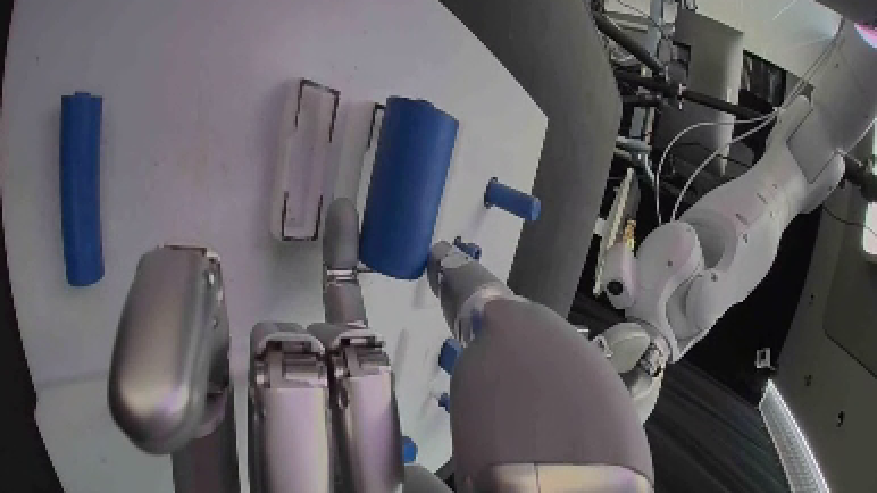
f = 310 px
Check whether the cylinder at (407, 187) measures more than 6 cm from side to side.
No.
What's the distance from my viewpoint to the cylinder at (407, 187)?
Approx. 11.6 cm.
